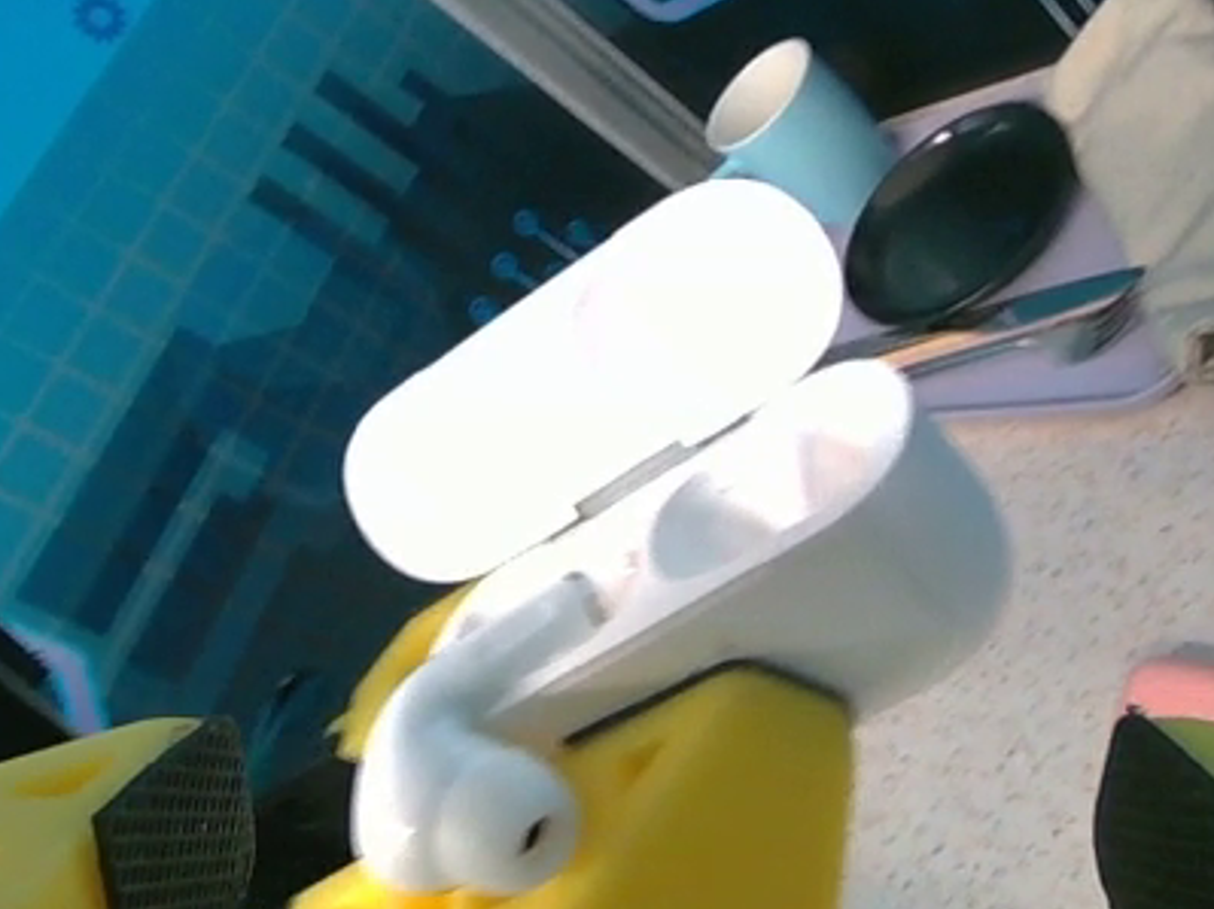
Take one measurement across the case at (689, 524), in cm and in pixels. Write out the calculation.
True size ~ 4.5 cm
Edge pixels: (533, 292), (787, 670)
Size in the image = sqrt((787 - 533)**2 + (670 - 292)**2) = 455 px
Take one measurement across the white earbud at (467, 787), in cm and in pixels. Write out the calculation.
True size ~ 2.5 cm
Edge pixels: (457, 887), (486, 624)
Size in the image = sqrt((486 - 457)**2 + (887 - 624)**2) = 265 px
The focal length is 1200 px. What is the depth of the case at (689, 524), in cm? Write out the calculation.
Depth = focal length * true size / size in the image = 1200 * 4.5 / 455 = 11.9 cm
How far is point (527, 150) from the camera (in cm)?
85.8
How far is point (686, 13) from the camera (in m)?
0.808
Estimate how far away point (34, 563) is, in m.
0.643
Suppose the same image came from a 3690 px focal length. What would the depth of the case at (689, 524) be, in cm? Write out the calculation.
Depth = focal length * true size / size in the image = 3690 * 4.5 / 455 = 36.5 cm
